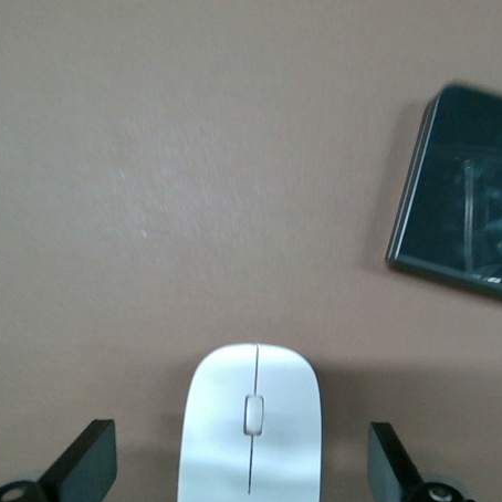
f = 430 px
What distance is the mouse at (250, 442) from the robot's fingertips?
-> 7 mm.
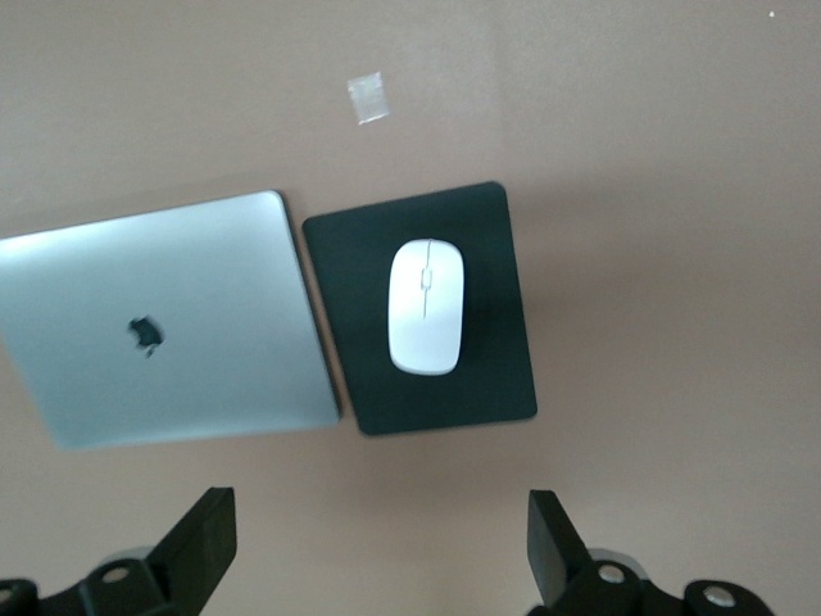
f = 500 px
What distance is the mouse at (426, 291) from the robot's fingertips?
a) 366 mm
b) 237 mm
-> b) 237 mm
